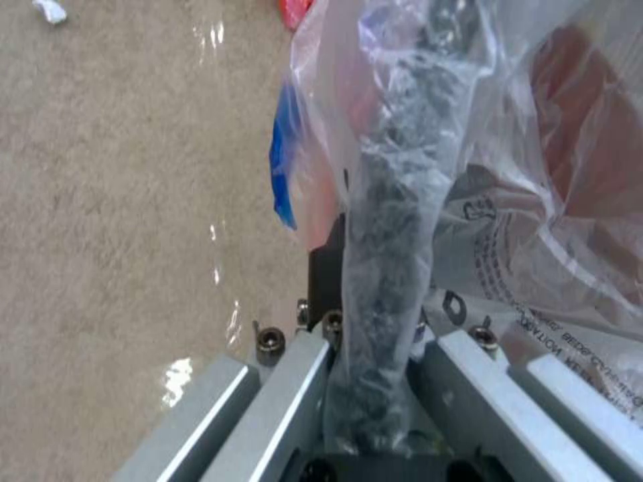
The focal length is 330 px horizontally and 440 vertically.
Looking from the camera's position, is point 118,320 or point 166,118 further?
point 166,118

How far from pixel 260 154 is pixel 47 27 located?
31.0 cm

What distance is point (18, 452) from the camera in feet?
1.146

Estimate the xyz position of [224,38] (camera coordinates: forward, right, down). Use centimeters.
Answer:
(48.8, -14.4, -22.4)

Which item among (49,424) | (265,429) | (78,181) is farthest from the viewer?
(78,181)

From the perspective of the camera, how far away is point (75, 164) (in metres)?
0.415

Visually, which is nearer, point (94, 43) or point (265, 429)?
point (265, 429)

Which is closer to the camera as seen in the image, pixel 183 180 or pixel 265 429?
pixel 265 429

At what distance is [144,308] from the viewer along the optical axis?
401 mm

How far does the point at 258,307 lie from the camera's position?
428mm

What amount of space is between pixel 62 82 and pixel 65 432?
330 mm

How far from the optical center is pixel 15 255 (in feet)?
1.258

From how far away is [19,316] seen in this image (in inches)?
14.67

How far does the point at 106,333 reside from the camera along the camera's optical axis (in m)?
0.387

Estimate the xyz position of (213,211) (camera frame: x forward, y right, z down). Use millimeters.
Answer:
(439, -144, -27)

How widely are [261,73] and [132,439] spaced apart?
398mm

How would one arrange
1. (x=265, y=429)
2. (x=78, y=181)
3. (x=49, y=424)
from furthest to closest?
(x=78, y=181), (x=49, y=424), (x=265, y=429)

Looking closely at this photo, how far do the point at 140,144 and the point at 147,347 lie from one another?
20.1 centimetres

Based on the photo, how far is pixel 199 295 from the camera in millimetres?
416

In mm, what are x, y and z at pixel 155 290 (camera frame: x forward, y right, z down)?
(407, -206, 49)

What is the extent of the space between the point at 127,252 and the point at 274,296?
189 millimetres

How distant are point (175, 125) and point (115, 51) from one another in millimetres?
116

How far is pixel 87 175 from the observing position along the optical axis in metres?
0.416
